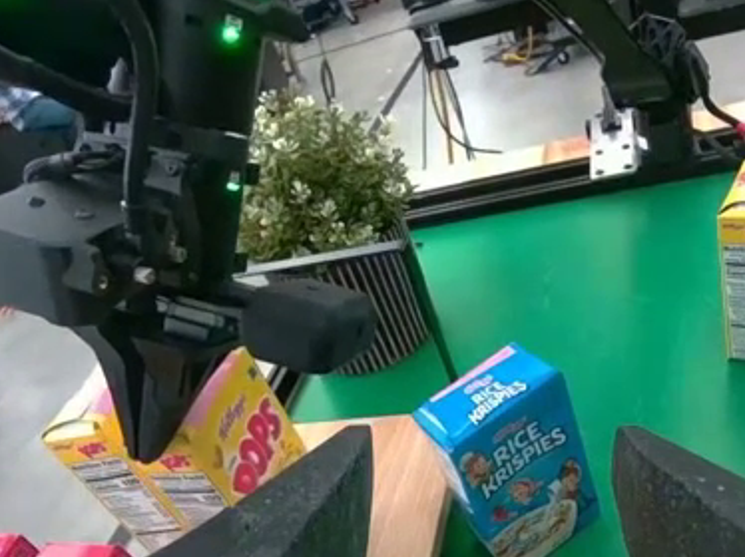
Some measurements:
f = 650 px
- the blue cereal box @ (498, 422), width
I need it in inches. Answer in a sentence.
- For the blue cereal box @ (498, 422), the width is 3.0 in.
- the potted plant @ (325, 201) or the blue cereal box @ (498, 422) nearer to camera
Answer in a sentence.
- Of the potted plant @ (325, 201) and the blue cereal box @ (498, 422), the one in front from the camera's view is the blue cereal box.
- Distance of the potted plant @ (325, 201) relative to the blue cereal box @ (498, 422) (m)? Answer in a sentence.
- The distance from the blue cereal box @ (498, 422) to the potted plant @ (325, 201) is 0.250 m.
